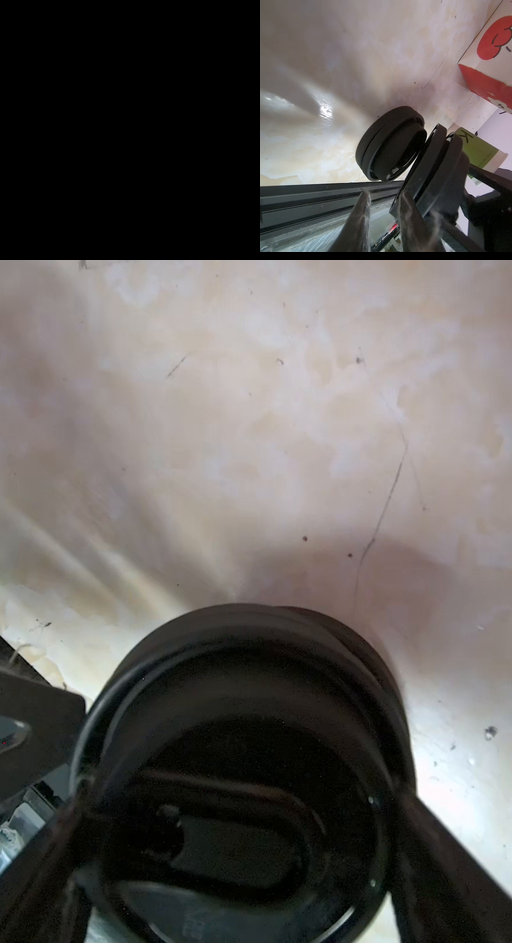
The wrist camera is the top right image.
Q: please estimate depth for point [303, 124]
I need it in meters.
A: approximately 0.090 meters
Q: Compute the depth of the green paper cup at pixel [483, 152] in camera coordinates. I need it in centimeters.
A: approximately 28.8 centimeters
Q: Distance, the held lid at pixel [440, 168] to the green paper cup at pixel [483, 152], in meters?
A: approximately 0.250 meters
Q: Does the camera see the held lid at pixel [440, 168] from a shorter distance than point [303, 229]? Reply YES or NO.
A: YES
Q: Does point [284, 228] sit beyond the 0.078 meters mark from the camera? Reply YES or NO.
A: YES
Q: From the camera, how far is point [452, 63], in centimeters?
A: approximately 16.0 centimeters
